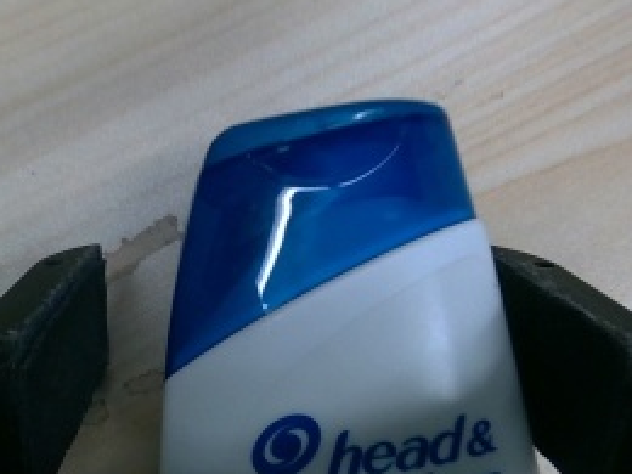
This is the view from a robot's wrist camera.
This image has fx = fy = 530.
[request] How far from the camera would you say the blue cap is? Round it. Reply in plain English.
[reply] 8 cm, roughly.
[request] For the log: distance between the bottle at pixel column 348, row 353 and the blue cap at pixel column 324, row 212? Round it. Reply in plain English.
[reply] About 2 cm apart.
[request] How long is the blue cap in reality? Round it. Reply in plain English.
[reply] 5 cm.
